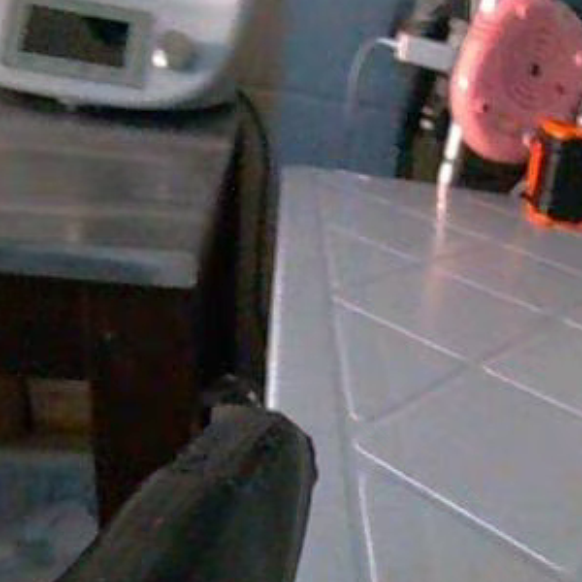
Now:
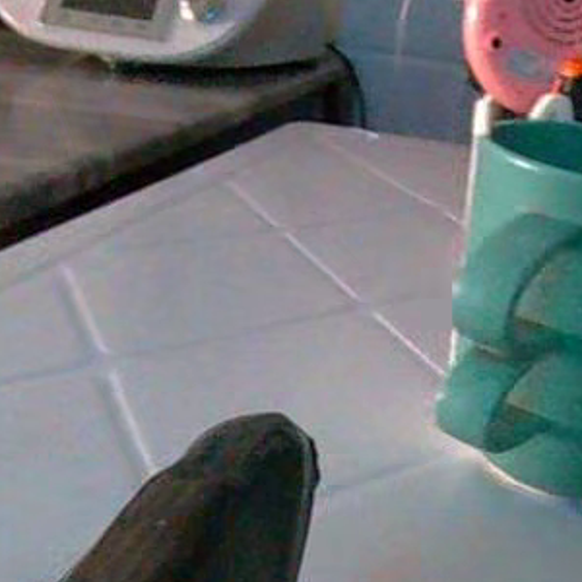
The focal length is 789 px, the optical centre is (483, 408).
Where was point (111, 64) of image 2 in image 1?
[69, 107]
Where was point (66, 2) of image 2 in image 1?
[26, 46]
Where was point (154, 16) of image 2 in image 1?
[125, 64]
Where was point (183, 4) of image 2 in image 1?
[156, 54]
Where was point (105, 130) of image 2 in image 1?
[183, 182]
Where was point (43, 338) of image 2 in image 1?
[423, 356]
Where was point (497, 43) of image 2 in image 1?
[486, 108]
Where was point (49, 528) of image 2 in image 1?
out of view
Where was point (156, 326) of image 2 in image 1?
[472, 342]
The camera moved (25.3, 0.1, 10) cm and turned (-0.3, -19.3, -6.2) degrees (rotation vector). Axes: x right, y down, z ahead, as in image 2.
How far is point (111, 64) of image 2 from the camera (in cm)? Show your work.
Match in image 1: (69, 107)
Lens distortion: small
Corrected for the turn = (69, 107) rotated by (0.3, 19.3, 6.2) degrees = (396, 107)
Parallax in x = 396 - 111 = 285 px
Pixels from centre = 396 - 483 = -87 px
Depth = (focal length * move right - pixels from centre * move ahead) / parallax = (789 * 25.3 - (-87) * 10) / 285 = (19961.7 - (-870)) / 285 = 20831.7 / 285 = 73.1 cm
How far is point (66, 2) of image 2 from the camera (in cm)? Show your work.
Match in image 1: (26, 46)
Lens distortion: small
Corrected for the turn = (26, 46) rotated by (0.3, 19.3, 6.2) degrees = (367, 53)
Parallax in x = 367 - 66 = 301 px
Pixels from centre = 367 - 483 = -116 px
Depth = (focal length * move right - pixels from centre * move ahead) / parallax = (789 * 25.3 - (-116) * 10) / 301 = (19961.7 - (-1160)) / 301 = 21121.7 / 301 = 70.2 cm
